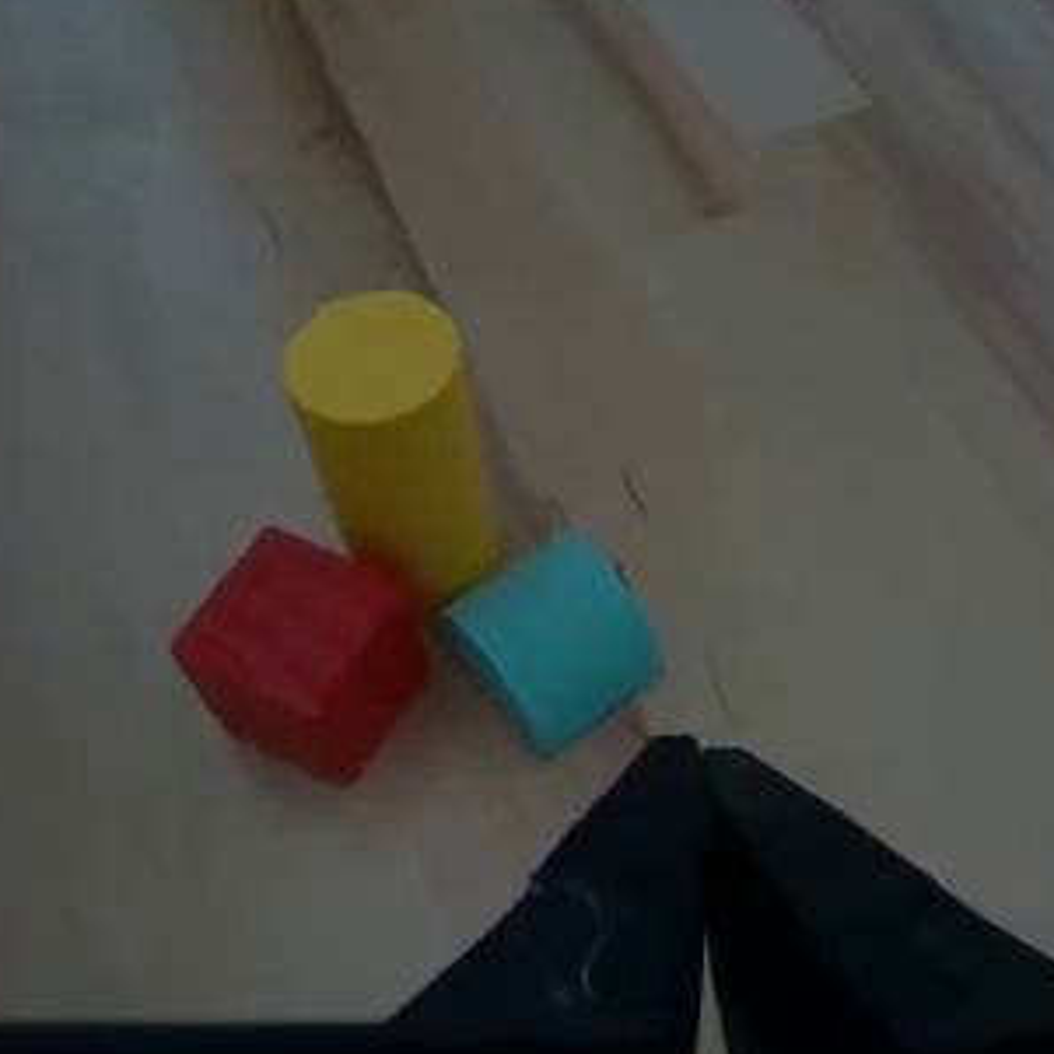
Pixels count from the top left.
After turning the printed photo 360 degrees, which side of the red cube located at (306, 649) is the light blue block located at (548, 639) on, left or right?
Answer:
Right.
If a scanner read the photo column by column starting from the right, which would it reach first: the red cube located at (306, 649) or the light blue block located at (548, 639)?
Answer:
The light blue block.
